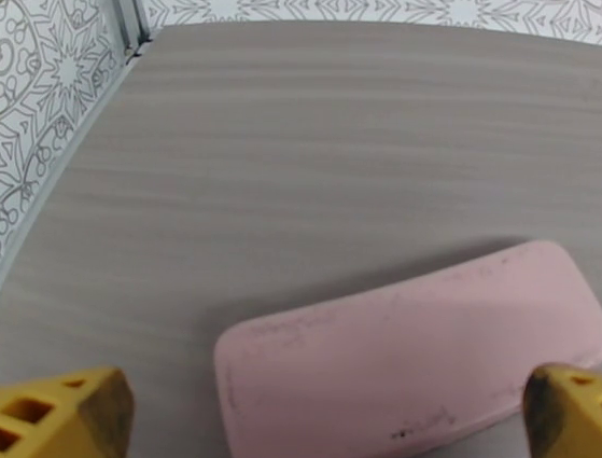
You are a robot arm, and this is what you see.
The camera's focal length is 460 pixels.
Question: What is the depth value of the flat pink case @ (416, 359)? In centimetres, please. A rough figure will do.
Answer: 16 centimetres

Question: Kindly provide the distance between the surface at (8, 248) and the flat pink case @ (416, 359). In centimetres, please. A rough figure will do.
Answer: 32 centimetres

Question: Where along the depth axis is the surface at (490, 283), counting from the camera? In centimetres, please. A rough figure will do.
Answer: 18 centimetres

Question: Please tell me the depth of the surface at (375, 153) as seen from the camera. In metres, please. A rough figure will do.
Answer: 0.27 metres

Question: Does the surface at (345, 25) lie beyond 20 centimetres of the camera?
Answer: yes

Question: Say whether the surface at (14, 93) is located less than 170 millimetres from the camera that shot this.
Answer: no

